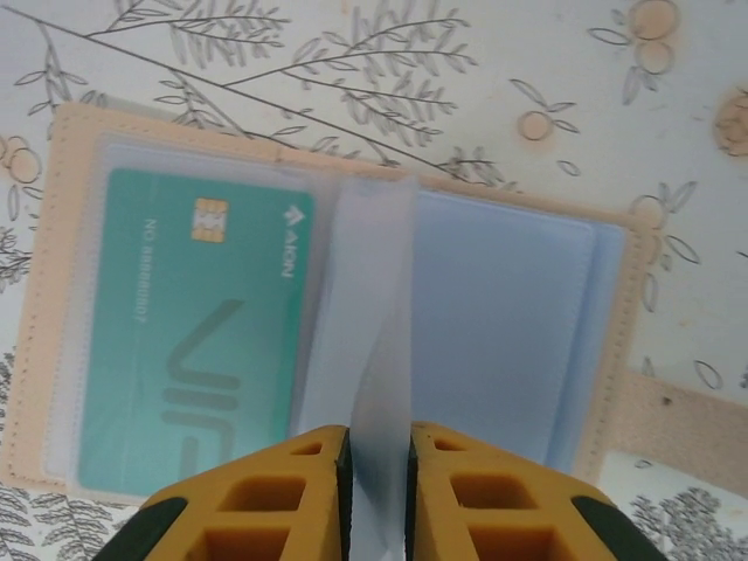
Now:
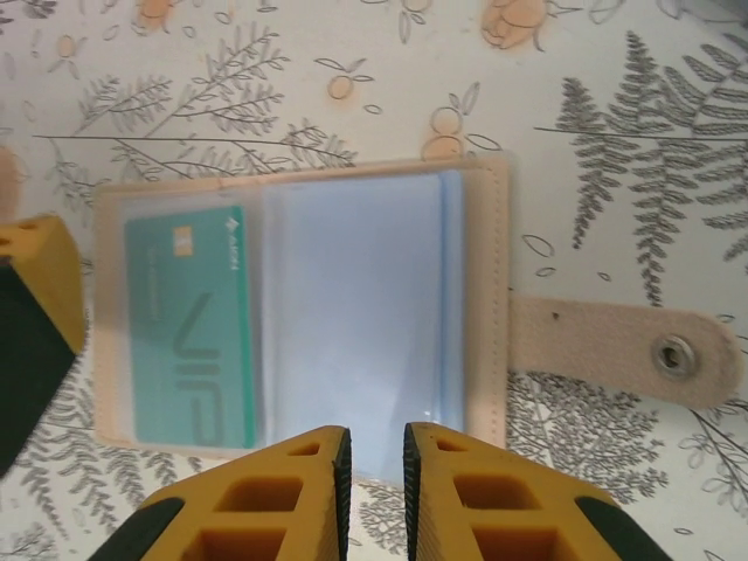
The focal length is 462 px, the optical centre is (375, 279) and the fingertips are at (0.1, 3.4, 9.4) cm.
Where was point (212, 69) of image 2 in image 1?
[359, 31]
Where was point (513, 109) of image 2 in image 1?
[722, 224]
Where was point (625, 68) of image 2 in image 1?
out of view
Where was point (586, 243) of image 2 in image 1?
out of view
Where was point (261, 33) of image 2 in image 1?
[445, 13]
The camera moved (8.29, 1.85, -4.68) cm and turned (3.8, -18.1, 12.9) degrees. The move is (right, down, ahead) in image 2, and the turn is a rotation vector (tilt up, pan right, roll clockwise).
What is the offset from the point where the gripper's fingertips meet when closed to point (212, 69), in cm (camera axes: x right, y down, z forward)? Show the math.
In image 1: (359, 31)
Lens distortion: small
With the camera's turn undone = (359, 31) rotated by (-3.8, 18.1, -12.9) degrees = (453, 58)
Disparity in x = 453 - 212 = 241 px
Pixels from centre = 453 - 375 = 78 px
Depth = (focal length × move right - pixels from centre × move ahead) / disparity = (462 × 8.29 - 78 × (-4.68)) / 241 = (3829.98 - (-365.04)) / 241 = 4195.02 / 241 = 17.4 cm
Right of the camera = (x - centre x) × depth / focal length = (212 - 375) × 17.4 / 462 = -6.1 cm
Down from the camera = (y - centre y) × depth / focal length = (69 - 279) × 17.4 / 462 = -7.9 cm
From the fingertips = (right, down, depth) - fingertips = (-6.1, -7.9, 17.4) - (0.1, 3.4, 9.4) = (-6.2, -11.3, 8.0) cm
Between the fingers? no
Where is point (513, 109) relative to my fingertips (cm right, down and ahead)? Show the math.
In image 1: (722, 224)
Lens distortion: small
With the camera's turn undone = (722, 224) rotated by (-3.8, 18.1, -12.9) degrees = (995, 116)
Disparity in x = 995 - 513 = 482 px
Pixels from centre = 995 - 375 = 620 px
Depth = (focal length × move right - pixels from centre × move ahead) / disparity = (462 × 8.29 - 620 × (-4.68)) / 482 = (3829.98 - (-2901.6)) / 482 = 6731.58 / 482 = 14.0 cm
Right of the camera = (x - centre x) × depth / focal length = (513 - 375) × 14.0 / 462 = 4.2 cm
Down from the camera = (y - centre y) × depth / focal length = (109 - 279) × 14.0 / 462 = -5.2 cm
From the fingertips = (right, down, depth) - fingertips = (4.2, -5.2, 14.0) - (0.1, 3.4, 9.4) = (4.1, -8.6, 4.6) cm
Between the fingers? no
